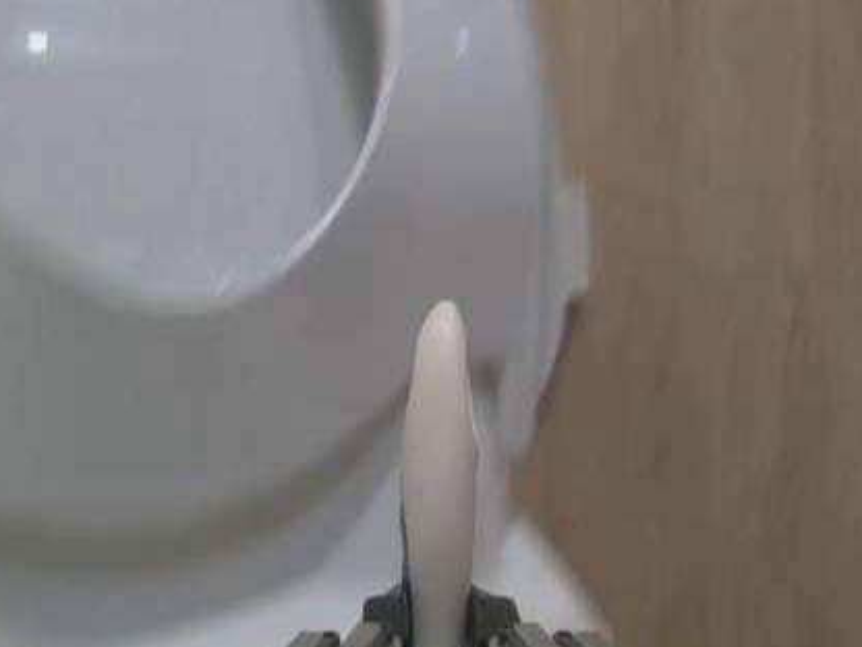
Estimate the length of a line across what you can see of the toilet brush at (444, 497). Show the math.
Actual size ≈ 2.0 cm
Opposite edges: (403, 497), (475, 497)
Size in pixels = 475 - 403 = 72 px
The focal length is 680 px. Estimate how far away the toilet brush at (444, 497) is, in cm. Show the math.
Distance = focal length × actual size / size in pixels = 680 × 2.0 / 72 = 18.9 cm
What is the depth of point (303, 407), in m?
0.291
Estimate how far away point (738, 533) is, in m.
0.621
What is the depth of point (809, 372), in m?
0.541
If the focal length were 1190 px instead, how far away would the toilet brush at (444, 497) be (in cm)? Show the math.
Distance = focal length × actual size / size in pixels = 1190 × 2.0 / 72 = 33.1 cm
